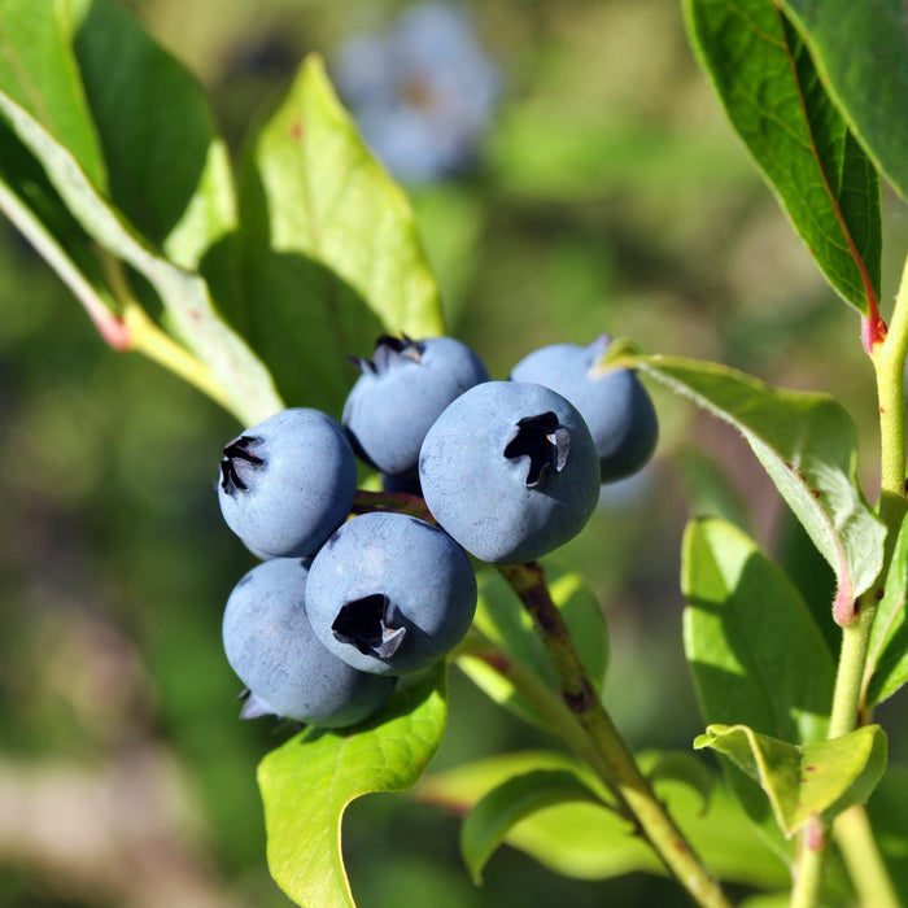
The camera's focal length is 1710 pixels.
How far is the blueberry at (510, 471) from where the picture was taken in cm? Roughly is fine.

13 centimeters

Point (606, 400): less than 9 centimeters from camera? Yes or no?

No

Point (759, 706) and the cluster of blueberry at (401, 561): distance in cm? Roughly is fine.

5 centimeters

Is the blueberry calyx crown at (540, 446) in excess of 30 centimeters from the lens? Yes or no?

No

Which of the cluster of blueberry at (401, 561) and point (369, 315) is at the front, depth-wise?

The cluster of blueberry at (401, 561)

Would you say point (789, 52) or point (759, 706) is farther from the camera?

Point (759, 706)

